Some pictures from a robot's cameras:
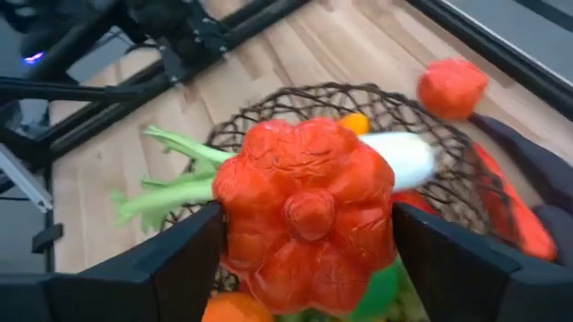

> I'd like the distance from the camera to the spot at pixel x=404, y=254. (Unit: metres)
0.097 m
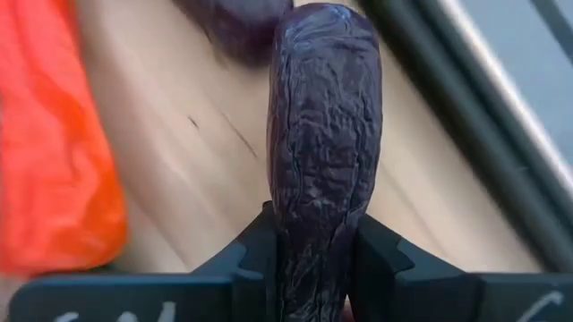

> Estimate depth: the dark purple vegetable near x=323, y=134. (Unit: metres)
0.071 m
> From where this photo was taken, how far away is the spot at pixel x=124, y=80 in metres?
0.126 m
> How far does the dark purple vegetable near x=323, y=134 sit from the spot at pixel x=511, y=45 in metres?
0.138 m
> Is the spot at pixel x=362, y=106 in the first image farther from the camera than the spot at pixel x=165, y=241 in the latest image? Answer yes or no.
Yes
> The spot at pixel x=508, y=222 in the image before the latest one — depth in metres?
0.229 m
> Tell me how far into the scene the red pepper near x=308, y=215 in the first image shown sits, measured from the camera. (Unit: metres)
0.093 m
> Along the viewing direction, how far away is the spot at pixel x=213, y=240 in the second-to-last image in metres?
0.091 m
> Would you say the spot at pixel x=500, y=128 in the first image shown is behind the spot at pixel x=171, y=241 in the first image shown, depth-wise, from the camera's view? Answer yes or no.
Yes
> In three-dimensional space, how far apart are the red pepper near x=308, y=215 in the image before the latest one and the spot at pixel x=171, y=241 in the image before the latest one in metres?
0.042 m
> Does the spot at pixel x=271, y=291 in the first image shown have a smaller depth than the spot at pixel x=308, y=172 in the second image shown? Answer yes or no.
No
